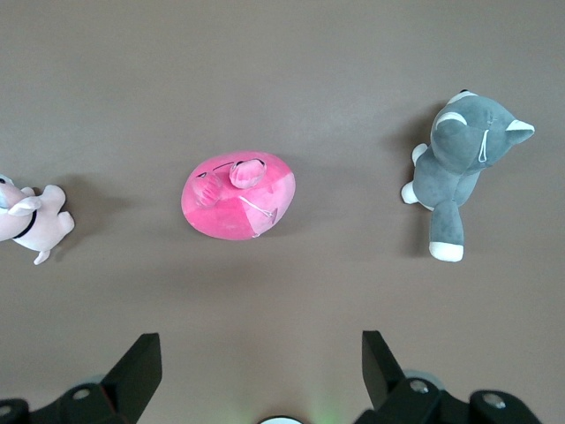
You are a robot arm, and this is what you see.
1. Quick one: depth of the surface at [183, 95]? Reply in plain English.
Somewhere near 62.3 cm.
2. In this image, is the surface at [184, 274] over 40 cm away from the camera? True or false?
true
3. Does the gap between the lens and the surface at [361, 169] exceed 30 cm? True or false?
true
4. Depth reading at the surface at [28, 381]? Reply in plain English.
71.0 cm.
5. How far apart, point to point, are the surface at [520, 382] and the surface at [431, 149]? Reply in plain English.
It comes to 53.2 cm.
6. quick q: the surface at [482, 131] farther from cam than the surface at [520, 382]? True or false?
false
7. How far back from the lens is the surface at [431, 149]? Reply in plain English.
57.2 cm or so.
